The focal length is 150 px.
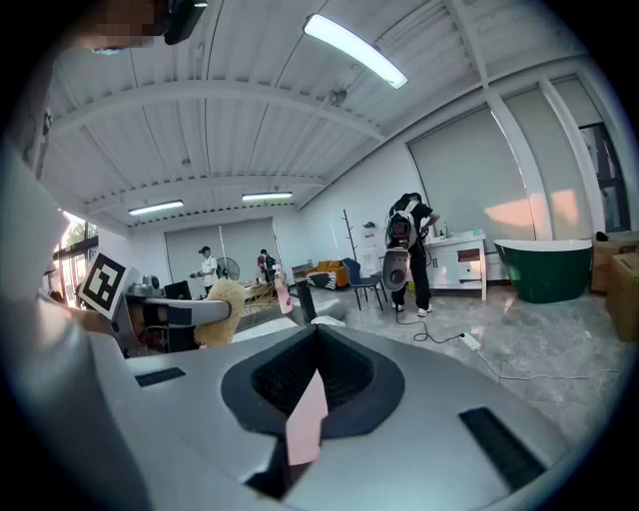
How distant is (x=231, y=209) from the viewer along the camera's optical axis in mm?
4152

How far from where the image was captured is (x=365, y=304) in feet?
7.604

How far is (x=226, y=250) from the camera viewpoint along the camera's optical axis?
410.1 centimetres

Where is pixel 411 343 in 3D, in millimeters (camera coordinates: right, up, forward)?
(869, -853, 1166)

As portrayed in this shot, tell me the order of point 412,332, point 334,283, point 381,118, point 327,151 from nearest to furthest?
point 412,332
point 381,118
point 327,151
point 334,283

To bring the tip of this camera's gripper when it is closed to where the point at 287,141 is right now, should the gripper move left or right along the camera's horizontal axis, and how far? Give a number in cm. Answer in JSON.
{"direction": "left", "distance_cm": 52.7}

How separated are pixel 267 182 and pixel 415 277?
3226 millimetres

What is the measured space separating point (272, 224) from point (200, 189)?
260.0 centimetres

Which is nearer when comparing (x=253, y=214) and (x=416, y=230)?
(x=416, y=230)

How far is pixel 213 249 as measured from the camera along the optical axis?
3.916 meters

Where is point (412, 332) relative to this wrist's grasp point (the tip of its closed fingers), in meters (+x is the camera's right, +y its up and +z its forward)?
(0.976, -0.773, 1.208)

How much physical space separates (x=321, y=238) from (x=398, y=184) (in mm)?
2651

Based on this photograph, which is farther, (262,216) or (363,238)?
(262,216)

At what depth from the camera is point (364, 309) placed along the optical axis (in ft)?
7.045

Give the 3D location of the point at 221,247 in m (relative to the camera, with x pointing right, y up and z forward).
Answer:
(-2.922, 0.186, 4.041)

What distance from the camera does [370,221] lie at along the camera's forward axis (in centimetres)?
306.2

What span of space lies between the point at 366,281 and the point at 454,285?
1228 mm

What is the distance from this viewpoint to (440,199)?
1997 mm

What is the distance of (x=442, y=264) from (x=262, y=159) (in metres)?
3.367

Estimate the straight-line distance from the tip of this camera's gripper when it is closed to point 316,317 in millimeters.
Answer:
518

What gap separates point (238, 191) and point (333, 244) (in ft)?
9.393

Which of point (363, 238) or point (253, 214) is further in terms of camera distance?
point (253, 214)

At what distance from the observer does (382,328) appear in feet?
5.099

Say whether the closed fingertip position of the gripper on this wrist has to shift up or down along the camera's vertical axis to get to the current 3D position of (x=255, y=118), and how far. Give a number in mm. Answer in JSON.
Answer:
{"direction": "up", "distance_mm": 1833}

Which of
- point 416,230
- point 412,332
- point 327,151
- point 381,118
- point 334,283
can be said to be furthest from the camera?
point 334,283

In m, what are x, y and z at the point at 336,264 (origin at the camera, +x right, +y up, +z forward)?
(0.469, -0.312, 3.984)

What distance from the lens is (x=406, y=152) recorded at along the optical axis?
216.3 cm
